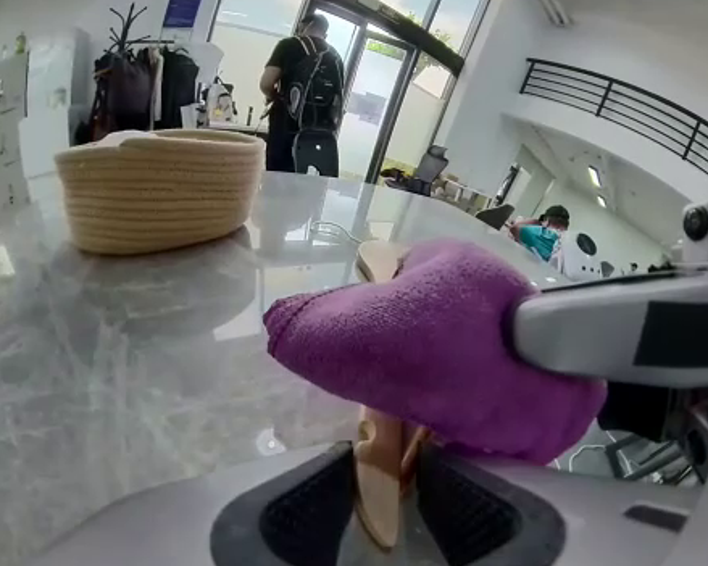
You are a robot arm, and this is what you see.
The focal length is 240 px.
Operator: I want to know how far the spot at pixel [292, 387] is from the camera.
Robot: 12.3 cm.
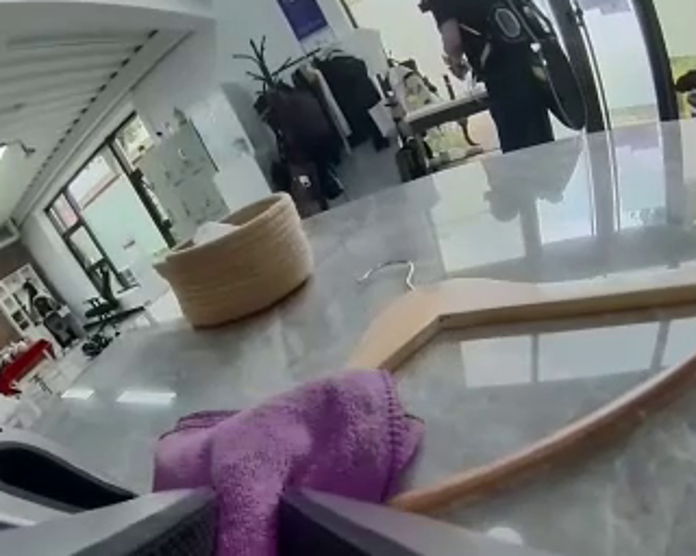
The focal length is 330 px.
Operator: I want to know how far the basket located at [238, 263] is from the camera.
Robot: 30.6 cm.
